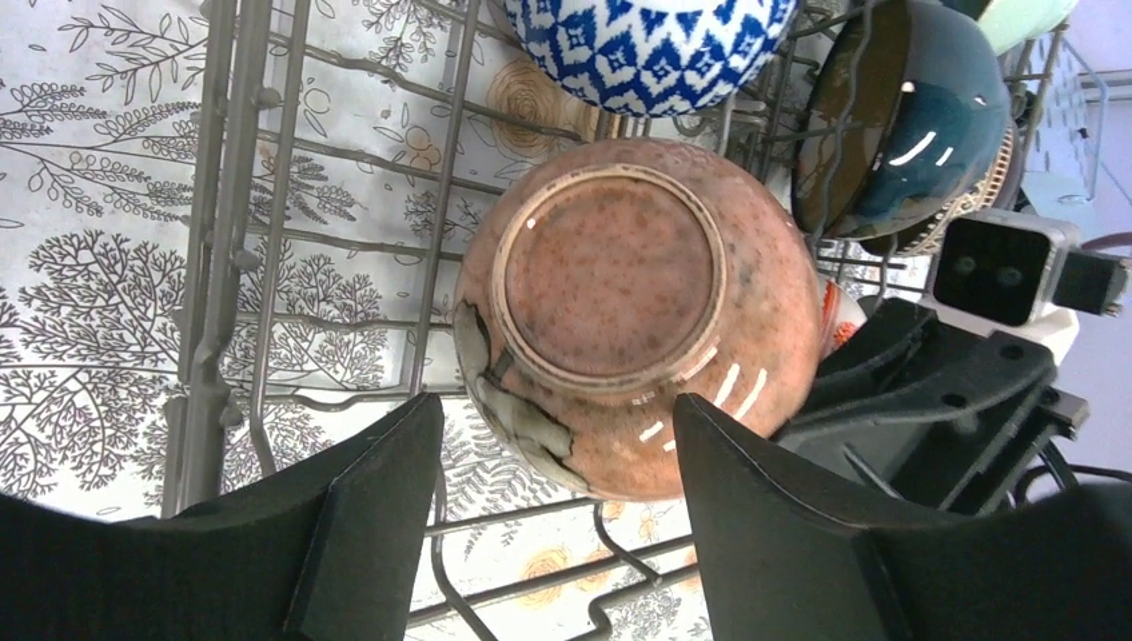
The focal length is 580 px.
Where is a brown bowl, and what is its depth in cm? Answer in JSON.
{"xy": [638, 283], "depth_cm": 15.7}
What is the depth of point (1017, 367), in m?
0.201
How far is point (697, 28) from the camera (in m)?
0.179
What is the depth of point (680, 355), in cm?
15.1
